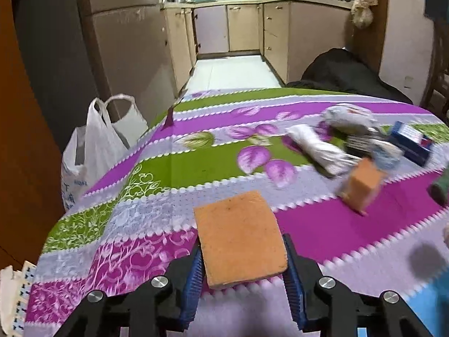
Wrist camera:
### The orange sponge width?
That'd be about 0.04m.

### I want to know how far the counter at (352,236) is from the camera.
Looks like 0.18m.

### Estimate the distance that separates the orange sponge at (238,238) and the counter.
The distance is about 0.13m.

